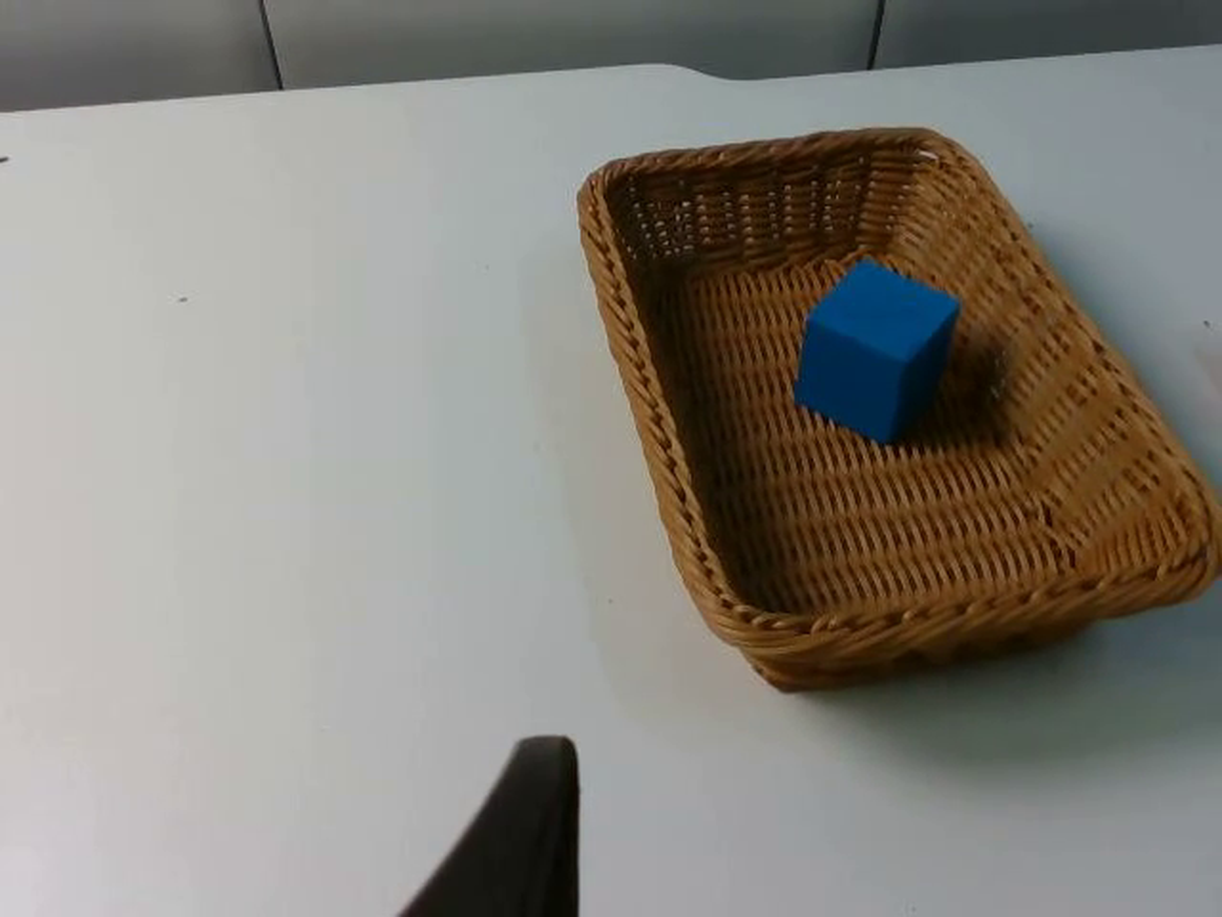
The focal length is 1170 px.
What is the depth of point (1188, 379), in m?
0.570
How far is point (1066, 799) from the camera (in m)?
0.425
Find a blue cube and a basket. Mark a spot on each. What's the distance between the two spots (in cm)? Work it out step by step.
Blue cube: at (877, 348), depth ≈ 48.9 cm
Basket: at (631, 383), depth ≈ 47.9 cm
Gap in the image plane ≈ 10.4 cm
Depth gap = 48.9 - 47.9 = 1.0 cm
Distance = √(gap in the image plane² + depth gap²) = √(10.4² + 1.0²) = 10.4 cm
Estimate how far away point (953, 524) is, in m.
0.494
